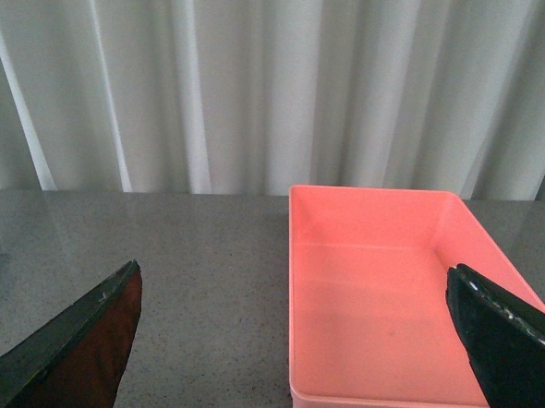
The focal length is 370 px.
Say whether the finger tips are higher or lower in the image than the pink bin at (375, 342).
higher
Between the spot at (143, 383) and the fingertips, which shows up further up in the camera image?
the fingertips
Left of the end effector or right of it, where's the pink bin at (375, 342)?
right
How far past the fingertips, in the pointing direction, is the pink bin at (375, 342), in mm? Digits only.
203
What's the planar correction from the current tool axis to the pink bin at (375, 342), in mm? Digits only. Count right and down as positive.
[127, 294]
